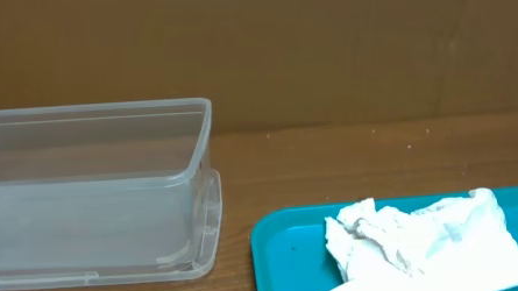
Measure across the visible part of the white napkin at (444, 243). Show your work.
Physical size ≈ 15.3 cm
Edge pixels: (332, 253), (511, 238)
Size in pixels = √((511 - 332)² + (253 - 238)²) = 180 px
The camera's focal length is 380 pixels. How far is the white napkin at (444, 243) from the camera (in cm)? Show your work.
Depth = focal length × physical size / size in pixels = 380 × 15.3 / 180 = 32.3 cm
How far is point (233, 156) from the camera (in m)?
0.543
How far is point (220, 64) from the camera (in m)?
0.565
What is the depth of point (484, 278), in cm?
29.6
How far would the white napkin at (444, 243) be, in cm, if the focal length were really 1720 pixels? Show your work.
Depth = focal length × physical size / size in pixels = 1720 × 15.3 / 180 = 146.2 cm
